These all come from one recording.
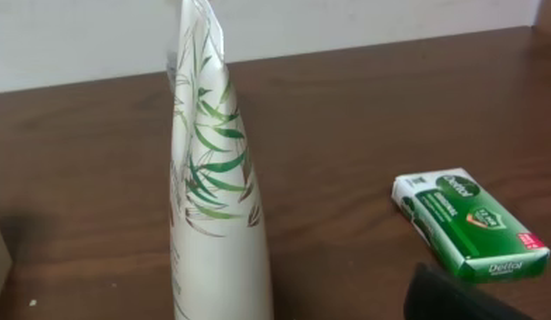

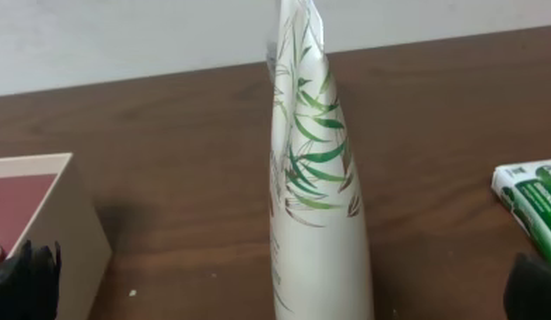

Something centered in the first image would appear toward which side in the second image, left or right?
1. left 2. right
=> 2
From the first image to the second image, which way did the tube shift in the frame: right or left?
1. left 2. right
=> 2
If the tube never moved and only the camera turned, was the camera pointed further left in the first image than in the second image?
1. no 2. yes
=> 1
